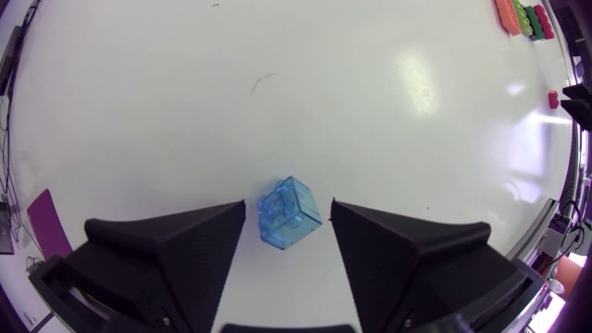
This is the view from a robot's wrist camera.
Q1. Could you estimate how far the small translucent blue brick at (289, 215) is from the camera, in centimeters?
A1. Looks like 12.1 cm.

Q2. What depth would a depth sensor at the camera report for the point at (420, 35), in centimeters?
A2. Its depth is about 13.0 cm.

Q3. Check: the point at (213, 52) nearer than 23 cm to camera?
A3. yep

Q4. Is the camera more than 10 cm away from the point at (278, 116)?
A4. yep

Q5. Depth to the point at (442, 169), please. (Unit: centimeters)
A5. It's roughly 14.2 cm from the lens.

